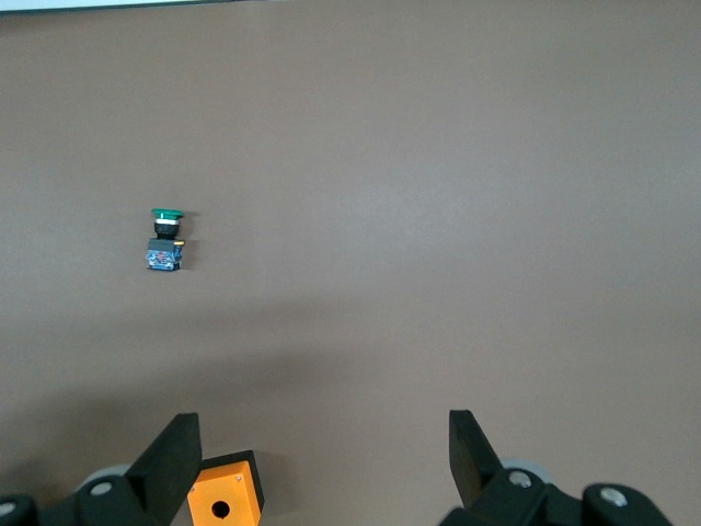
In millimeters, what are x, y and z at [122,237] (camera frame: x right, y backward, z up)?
(-307, -561, 37)

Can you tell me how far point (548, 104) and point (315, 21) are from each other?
13.01 inches

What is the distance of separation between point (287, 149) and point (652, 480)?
68.4 cm

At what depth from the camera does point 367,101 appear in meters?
0.563

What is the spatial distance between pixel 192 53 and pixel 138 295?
0.329 meters

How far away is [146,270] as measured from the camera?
563 mm

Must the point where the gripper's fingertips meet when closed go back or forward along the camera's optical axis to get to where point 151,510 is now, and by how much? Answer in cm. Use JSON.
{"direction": "back", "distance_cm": 4.9}

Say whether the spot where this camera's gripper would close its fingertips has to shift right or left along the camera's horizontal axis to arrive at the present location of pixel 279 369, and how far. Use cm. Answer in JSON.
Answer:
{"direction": "left", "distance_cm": 8.8}

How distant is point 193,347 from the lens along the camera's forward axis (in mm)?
568

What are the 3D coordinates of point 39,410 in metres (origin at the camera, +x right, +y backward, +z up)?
(-0.421, -0.564, -0.196)

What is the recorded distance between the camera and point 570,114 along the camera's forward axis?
570mm

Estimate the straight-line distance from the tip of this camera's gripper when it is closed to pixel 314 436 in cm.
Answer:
45.0

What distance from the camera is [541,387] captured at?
583mm

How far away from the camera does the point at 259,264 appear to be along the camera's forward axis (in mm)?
567

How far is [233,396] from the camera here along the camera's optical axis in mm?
572

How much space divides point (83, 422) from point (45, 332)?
0.431 feet

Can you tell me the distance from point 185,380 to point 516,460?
17.67 inches

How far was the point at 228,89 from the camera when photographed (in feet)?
1.829

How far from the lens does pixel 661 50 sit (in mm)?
570

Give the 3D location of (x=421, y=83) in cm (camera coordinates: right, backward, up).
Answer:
(9.1, -56.4, 24.2)

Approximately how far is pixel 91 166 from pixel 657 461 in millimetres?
877

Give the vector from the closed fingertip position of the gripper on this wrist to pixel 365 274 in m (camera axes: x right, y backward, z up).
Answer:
(0.027, -0.407, 0.047)
